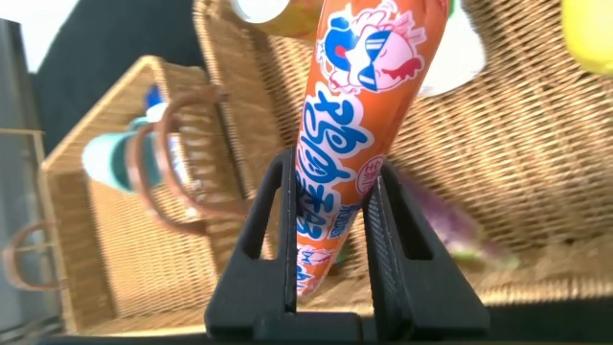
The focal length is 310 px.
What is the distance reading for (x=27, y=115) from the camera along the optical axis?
69.5 centimetres

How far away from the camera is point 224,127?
0.369 m

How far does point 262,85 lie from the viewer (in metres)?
0.314

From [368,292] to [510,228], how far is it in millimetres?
108

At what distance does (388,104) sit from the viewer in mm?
79

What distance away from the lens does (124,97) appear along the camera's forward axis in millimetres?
396

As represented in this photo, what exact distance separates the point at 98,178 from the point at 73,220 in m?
0.207

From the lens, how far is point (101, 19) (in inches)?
20.95

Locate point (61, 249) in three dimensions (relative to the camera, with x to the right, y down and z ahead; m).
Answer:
(-0.406, 0.123, 0.515)

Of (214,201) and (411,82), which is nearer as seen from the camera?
(411,82)

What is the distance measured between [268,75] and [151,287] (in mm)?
384

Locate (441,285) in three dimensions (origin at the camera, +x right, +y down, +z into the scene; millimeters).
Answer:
(32, 26, 73)

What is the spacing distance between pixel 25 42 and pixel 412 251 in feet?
3.311

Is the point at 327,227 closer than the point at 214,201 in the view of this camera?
Yes

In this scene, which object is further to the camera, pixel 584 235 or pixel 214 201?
pixel 214 201

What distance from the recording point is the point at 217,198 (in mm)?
321

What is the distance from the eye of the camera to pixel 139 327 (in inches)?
16.23

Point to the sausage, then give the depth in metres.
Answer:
(359, 105), 0.080 metres
